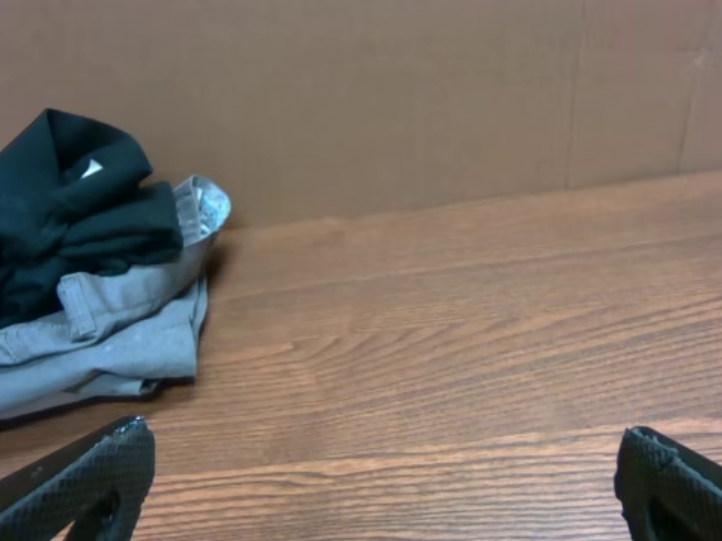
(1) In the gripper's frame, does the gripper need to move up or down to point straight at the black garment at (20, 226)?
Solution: Down
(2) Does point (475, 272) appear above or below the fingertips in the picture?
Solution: Above
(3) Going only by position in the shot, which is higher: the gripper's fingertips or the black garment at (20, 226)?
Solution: The black garment at (20, 226)
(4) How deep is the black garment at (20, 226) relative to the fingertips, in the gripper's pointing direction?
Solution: About 9.9 inches
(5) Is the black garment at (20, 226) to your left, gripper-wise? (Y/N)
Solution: Y
